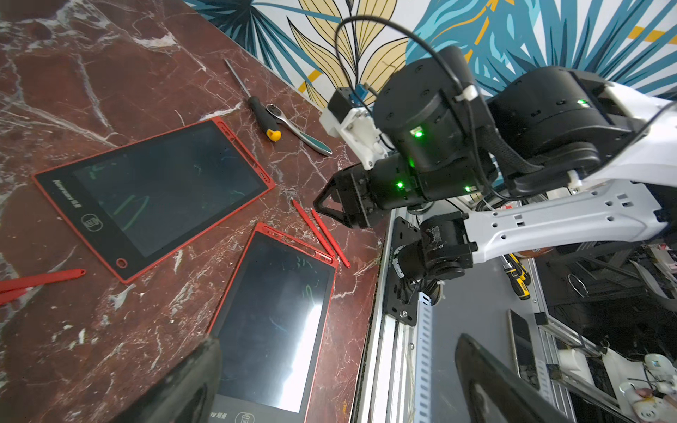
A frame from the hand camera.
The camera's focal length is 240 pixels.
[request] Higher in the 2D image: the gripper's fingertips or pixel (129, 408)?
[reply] The gripper's fingertips
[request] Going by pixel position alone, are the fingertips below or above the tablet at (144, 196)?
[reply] Below
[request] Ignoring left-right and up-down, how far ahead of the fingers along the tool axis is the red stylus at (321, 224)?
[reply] 11.7 in
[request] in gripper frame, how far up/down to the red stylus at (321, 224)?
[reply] Down by 4.7 in
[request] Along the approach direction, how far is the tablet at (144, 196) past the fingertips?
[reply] 8.1 in
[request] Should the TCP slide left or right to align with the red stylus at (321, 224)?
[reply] Left
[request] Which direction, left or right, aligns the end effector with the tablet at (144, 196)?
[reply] Left
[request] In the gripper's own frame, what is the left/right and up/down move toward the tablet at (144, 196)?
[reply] Left by 9.3 in and down by 1.1 in
